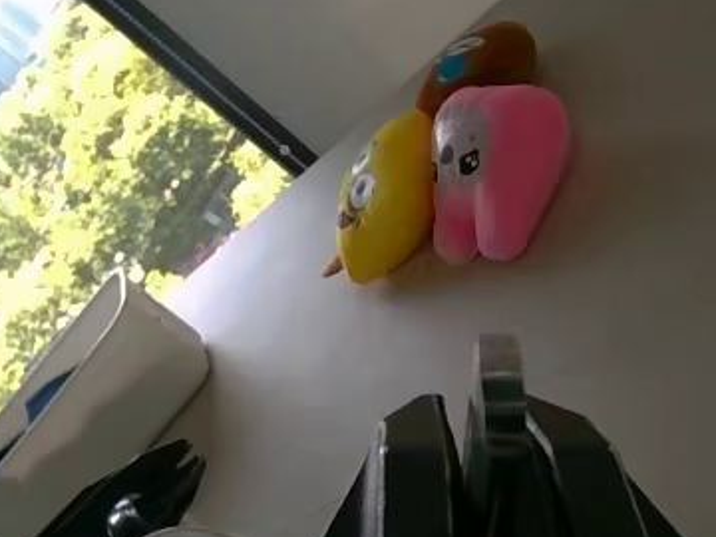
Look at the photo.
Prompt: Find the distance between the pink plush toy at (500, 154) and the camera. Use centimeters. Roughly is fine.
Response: 39 centimeters.

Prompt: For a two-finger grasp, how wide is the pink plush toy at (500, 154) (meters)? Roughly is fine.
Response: 0.07 meters.

